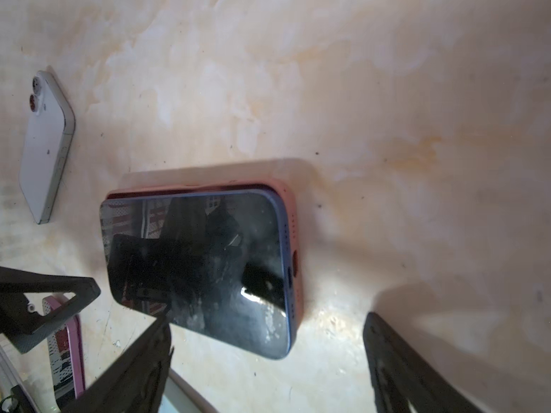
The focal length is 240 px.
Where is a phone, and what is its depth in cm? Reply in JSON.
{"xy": [51, 117], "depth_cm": 21.6}
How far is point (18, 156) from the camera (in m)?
0.297
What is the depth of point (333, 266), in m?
0.104
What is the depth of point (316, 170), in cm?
10.3
